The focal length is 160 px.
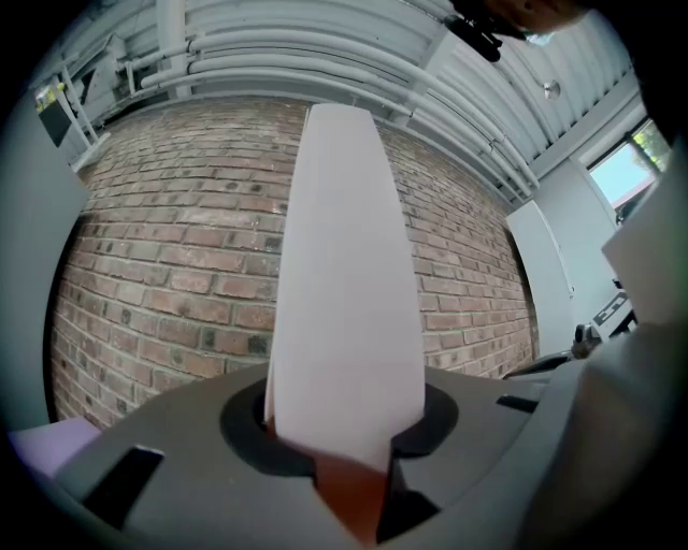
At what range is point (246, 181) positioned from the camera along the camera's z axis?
1.349ft

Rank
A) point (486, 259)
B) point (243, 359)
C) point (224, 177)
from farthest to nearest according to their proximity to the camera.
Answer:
point (486, 259) → point (224, 177) → point (243, 359)

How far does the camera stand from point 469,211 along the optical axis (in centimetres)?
78.5

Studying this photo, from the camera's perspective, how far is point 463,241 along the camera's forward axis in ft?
2.10

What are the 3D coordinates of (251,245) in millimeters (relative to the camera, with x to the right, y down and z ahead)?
(-221, -72, 357)

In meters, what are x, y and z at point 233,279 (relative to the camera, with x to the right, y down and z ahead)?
(-0.242, 0.010, 0.321)

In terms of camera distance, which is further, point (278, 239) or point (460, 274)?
point (460, 274)

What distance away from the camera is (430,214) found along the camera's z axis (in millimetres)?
617

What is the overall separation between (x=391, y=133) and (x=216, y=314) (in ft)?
4.31

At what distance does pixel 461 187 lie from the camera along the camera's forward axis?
2.908 feet

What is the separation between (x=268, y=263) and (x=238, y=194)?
0.792ft

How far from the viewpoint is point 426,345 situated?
0.41 metres

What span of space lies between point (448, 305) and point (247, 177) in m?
0.77

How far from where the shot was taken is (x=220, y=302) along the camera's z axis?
0.30 meters

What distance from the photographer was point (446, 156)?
41.94 inches

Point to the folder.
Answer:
[344, 302]

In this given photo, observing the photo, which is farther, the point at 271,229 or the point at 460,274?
the point at 460,274

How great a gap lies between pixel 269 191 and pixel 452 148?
1.62 metres
